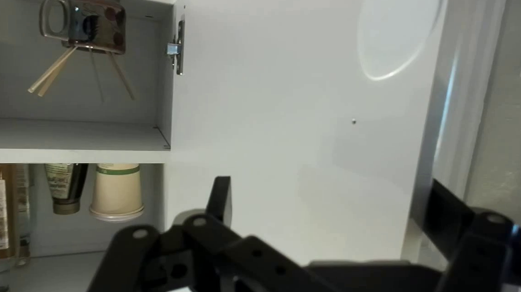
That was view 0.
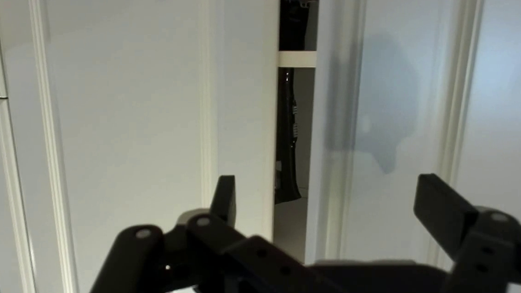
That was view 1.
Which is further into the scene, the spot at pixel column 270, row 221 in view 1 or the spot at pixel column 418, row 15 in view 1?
The spot at pixel column 270, row 221 in view 1
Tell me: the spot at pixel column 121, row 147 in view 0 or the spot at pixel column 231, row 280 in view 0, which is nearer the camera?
The spot at pixel column 231, row 280 in view 0
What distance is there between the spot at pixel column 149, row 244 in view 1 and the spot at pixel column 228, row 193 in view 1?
4.2 cm
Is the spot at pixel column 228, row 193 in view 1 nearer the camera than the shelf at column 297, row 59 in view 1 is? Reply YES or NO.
YES
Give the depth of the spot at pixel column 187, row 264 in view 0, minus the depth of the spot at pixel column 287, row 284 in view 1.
3.5 cm
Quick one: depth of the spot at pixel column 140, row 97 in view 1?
41.5 cm
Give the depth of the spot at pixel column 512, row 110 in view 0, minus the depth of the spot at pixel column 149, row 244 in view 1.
88.0 cm
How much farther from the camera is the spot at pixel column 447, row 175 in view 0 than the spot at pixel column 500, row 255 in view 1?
104.3 cm
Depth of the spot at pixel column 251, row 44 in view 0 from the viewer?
26.1 cm
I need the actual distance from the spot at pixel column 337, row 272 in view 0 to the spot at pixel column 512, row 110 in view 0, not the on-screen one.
114.9 cm
